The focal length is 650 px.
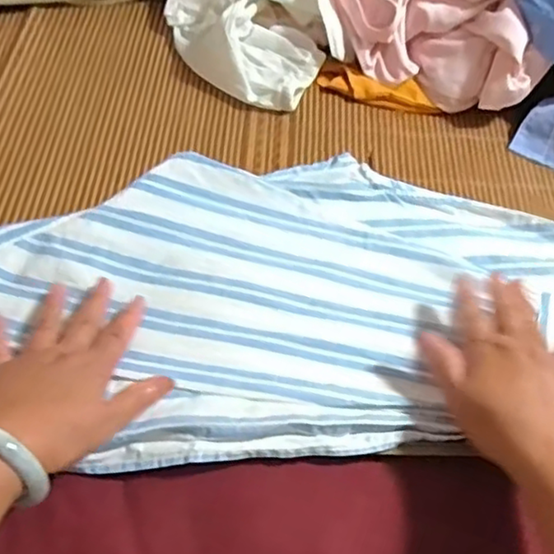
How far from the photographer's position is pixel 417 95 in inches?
27.54

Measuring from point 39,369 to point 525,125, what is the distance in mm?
530

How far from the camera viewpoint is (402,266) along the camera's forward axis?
1.844 feet

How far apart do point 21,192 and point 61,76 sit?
0.151 metres

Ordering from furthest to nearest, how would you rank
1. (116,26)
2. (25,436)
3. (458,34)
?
(116,26) > (458,34) > (25,436)

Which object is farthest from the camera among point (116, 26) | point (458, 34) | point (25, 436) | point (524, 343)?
point (116, 26)

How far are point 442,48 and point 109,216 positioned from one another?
38.1cm

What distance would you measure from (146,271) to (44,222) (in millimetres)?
100

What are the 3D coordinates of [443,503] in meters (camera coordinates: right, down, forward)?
(0.118, 0.162, 0.436)

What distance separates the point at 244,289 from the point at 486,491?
0.247 meters

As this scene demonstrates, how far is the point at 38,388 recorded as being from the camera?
411 mm

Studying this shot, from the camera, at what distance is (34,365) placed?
0.436 m

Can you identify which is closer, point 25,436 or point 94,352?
point 25,436

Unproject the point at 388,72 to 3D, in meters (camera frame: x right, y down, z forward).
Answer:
(0.118, -0.207, 0.700)

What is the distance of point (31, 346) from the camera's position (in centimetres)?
45.9

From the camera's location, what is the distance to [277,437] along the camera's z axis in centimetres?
44.4

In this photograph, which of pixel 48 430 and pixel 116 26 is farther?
pixel 116 26

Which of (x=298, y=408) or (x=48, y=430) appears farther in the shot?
(x=298, y=408)

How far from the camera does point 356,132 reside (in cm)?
68.2

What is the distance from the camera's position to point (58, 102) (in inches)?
26.96

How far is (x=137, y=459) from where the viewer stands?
17.42 inches

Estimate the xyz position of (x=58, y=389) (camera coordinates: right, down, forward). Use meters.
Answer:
(-0.138, 0.074, 0.412)

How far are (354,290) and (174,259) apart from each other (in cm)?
15.2
